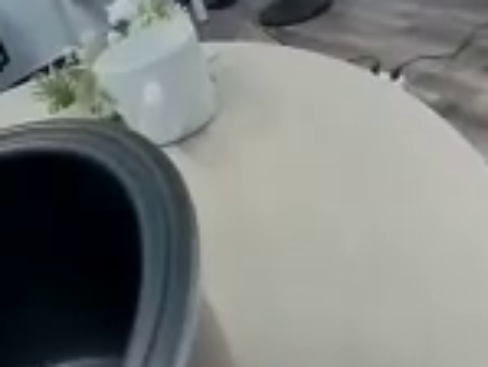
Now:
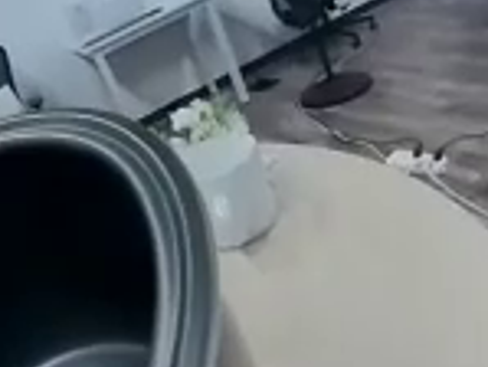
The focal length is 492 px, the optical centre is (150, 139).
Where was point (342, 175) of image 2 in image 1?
[292, 71]
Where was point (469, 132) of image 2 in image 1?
[428, 53]
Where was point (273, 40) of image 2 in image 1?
out of view
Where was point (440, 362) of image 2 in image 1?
[392, 263]
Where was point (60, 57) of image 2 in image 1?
out of view
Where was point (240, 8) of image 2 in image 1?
out of view
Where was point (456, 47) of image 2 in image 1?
out of view
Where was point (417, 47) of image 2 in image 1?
out of view
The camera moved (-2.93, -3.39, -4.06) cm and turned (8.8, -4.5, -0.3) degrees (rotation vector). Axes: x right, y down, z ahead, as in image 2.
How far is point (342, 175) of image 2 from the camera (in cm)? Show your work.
Match in image 1: (292, 71)
Lens distortion: too large to triangulate
Depth by eye ≈ 52.3 cm
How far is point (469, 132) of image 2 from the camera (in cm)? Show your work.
Match in image 1: (428, 53)
Lens distortion: too large to triangulate
Depth by eye ≈ 174.5 cm
